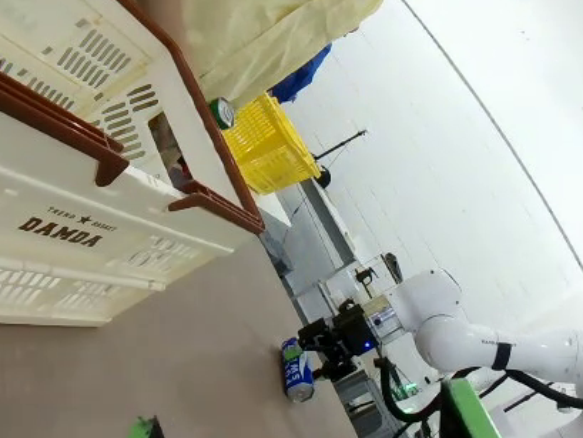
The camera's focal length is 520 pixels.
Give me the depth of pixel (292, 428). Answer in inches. 38.7 inches
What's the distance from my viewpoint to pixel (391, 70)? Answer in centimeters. 417.0 centimeters
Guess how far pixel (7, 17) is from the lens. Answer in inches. 15.7 inches
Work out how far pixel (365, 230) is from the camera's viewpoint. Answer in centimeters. 404.6 centimeters
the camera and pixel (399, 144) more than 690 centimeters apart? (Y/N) N
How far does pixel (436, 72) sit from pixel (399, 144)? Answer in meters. 0.703 meters
